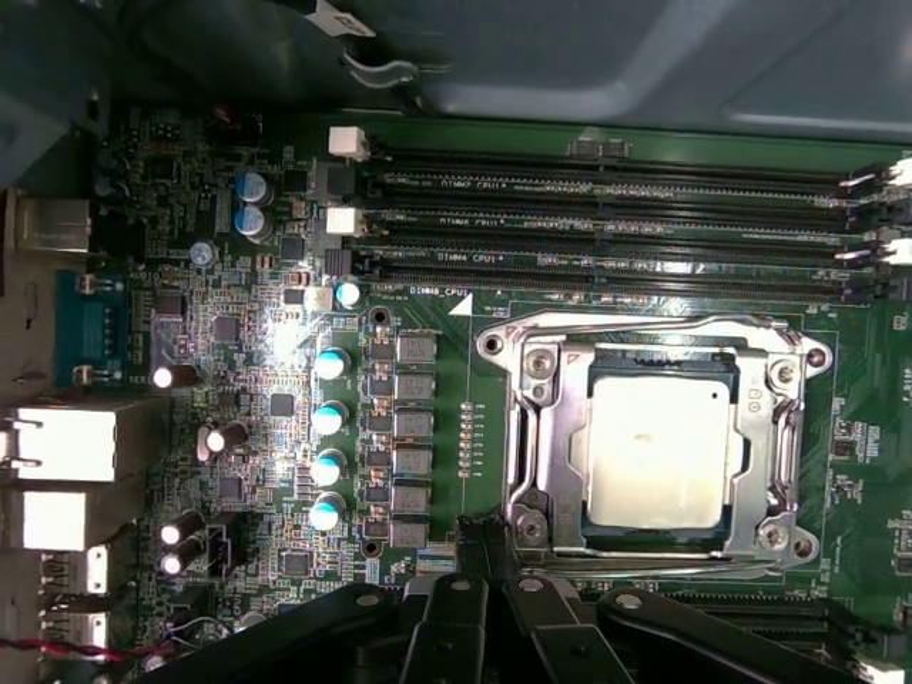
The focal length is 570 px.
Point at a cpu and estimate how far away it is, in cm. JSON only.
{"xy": [663, 453], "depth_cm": 15.7}
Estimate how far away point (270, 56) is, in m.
0.130
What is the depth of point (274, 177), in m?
0.160
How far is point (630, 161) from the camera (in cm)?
16.0
